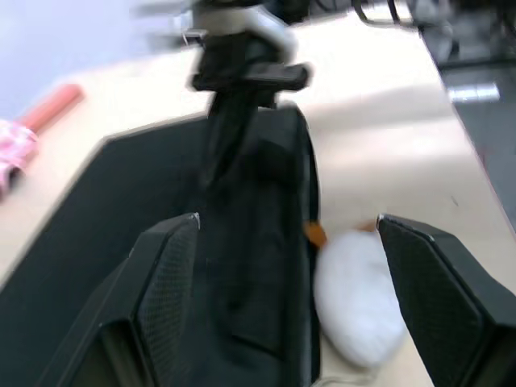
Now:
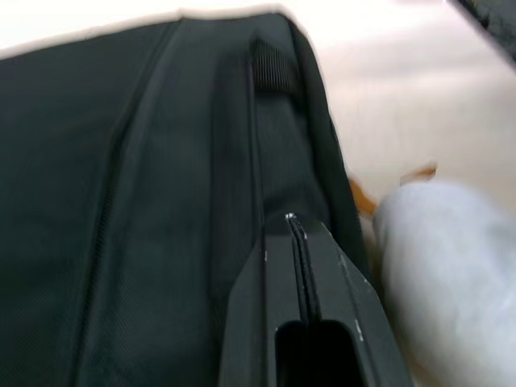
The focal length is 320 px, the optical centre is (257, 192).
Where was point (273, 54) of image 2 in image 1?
[266, 183]
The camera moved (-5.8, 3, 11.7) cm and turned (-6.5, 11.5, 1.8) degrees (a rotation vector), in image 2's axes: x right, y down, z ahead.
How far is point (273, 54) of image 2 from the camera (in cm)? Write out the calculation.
Match in image 1: (266, 183)
Lens distortion: small
With the camera's turn undone = (266, 183) rotated by (6.5, -11.5, -1.8) degrees = (200, 147)
Parallax in y = 147 − 54 = 93 px
Pixels from centre = 147 − 192 = -45 px
Depth = (focal length × move down − pixels from centre × move ahead) ÷ parallax = (320 × 3 − (-45) × 11.7) ÷ 93 = (960 − (-526.5)) ÷ 93 = 1486.5 ÷ 93 = 16.0 cm
